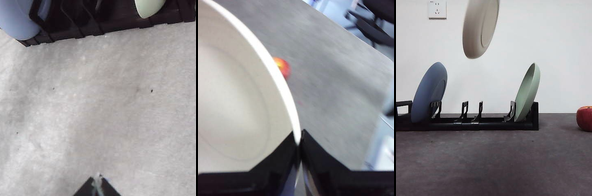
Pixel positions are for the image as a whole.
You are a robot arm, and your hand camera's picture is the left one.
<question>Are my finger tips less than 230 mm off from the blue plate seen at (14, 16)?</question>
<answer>No</answer>
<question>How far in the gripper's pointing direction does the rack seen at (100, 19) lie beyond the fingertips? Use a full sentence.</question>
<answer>The remaining forward travel before the fingers are even with the rack seen at (100, 19) is 39.4 cm.</answer>
